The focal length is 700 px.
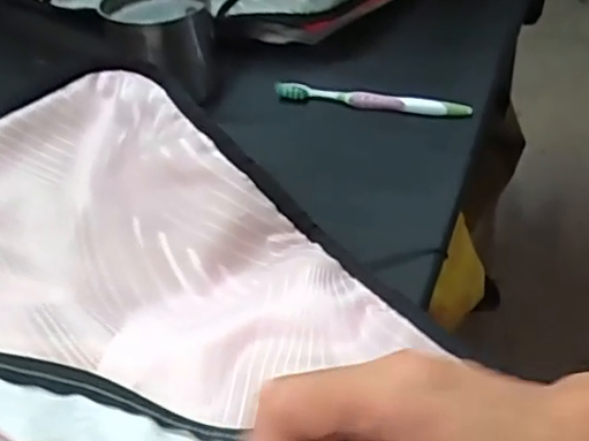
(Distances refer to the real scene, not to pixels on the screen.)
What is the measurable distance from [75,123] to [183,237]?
0.405 ft

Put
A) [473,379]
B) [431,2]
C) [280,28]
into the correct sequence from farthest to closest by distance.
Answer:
[431,2]
[280,28]
[473,379]

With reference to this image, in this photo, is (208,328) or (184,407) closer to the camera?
(184,407)

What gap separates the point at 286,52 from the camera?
0.750m

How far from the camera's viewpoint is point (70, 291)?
0.422 metres

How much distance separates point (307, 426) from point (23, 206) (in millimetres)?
303

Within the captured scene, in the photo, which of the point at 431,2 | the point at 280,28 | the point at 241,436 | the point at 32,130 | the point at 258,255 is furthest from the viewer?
the point at 431,2

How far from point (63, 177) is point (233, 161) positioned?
0.117 metres

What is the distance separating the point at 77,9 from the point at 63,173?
432 millimetres

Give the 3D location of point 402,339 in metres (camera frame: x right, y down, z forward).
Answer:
(0.057, 0.062, 0.359)

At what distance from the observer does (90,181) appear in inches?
18.33

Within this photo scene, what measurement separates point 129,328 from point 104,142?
0.458 ft

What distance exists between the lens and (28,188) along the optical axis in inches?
18.37

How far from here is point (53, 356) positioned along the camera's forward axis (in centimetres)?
38.2

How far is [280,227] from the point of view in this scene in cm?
42.6

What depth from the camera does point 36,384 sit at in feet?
1.150

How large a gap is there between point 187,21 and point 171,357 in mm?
374

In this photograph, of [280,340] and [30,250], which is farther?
[30,250]

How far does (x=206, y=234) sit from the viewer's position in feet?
1.395

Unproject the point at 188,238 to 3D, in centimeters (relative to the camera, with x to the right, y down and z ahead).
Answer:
(-6.3, 1.1, 42.7)

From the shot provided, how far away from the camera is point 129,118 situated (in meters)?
0.476

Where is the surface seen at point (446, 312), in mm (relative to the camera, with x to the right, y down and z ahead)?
(172, 105, 772)
